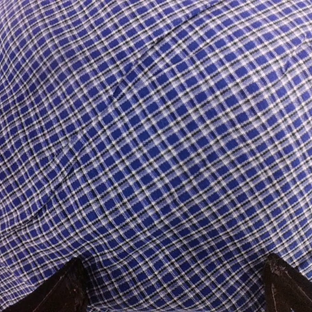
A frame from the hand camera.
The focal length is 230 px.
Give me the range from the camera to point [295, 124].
~3.2 in
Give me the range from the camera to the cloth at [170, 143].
~3.5 in
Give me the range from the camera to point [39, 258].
~3.9 in
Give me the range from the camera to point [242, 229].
~3.5 in
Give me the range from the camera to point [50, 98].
~3.8 in
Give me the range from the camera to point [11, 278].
~4.1 in
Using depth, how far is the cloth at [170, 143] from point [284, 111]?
~1.9 in
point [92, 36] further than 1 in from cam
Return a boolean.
true
